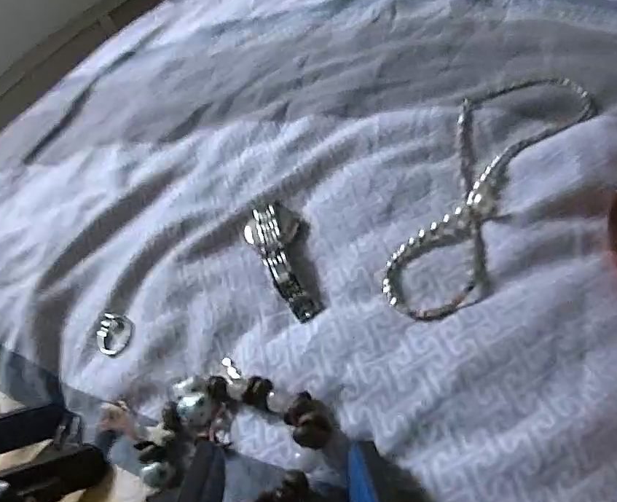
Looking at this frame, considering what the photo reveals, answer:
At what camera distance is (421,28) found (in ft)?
0.992

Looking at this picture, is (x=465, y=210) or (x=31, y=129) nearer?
(x=465, y=210)

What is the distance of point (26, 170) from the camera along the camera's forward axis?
0.410 meters

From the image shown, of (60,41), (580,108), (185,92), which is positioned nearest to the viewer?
(580,108)

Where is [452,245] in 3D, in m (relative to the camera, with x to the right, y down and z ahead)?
(0.051, -0.003, 0.155)

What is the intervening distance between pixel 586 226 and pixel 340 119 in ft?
0.460

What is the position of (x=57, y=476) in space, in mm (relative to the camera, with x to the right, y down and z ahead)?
(-94, 80, 132)

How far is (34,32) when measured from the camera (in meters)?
1.159

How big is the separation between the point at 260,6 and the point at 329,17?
186mm

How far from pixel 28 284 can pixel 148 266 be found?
0.104 m

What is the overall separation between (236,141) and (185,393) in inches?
6.35

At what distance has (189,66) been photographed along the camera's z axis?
0.418 metres

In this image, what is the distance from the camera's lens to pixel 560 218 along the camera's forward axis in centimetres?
14.8

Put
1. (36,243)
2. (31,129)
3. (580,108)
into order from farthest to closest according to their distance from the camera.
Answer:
(31,129) → (36,243) → (580,108)

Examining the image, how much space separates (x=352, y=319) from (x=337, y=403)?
31 mm

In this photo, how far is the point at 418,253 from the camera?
15.7 centimetres

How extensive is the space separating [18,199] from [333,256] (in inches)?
13.79

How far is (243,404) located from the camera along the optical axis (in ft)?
0.459

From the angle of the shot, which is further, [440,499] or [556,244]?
[556,244]

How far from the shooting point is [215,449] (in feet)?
0.354

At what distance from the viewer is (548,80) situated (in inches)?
8.29

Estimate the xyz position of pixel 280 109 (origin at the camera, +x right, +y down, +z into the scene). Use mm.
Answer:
(-16, -89, 272)

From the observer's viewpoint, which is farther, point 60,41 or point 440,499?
point 60,41
